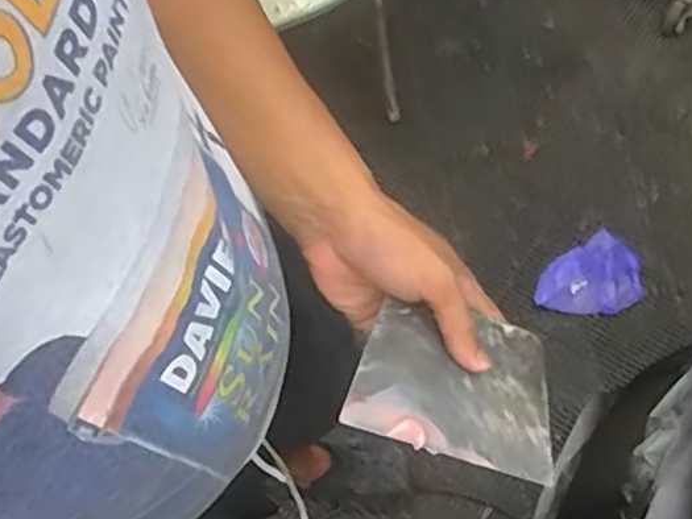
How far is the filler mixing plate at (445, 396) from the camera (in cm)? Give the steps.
Edges: (342, 407), (552, 468)
Actual span ≈ 13.5 cm
Span in pixels = √((552 − 342)² + (468 − 407)²) = 219 px
Focal length ≈ 770 px
Distance from the camera = focal length × actual span / span in pixels = 770 × 13.5 / 219 = 47.5 cm
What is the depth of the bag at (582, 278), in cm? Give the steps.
Edges: (535, 288), (644, 288)
Actual span ≈ 22.1 cm
Span in pixels = 644 − 535 = 109 px
Distance from the camera = focal length × actual span / span in pixels = 770 × 22.1 / 109 = 156.1 cm
